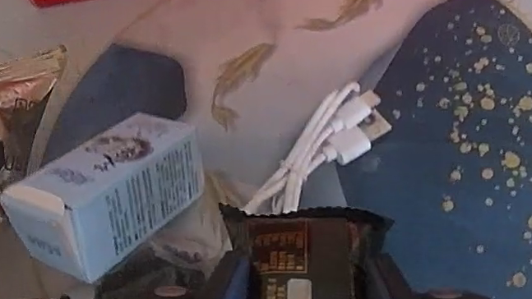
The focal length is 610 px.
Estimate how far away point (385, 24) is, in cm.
28.8
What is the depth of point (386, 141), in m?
0.249
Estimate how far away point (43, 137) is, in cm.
28.6
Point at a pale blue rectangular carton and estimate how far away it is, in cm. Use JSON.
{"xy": [114, 191], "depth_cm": 19.5}
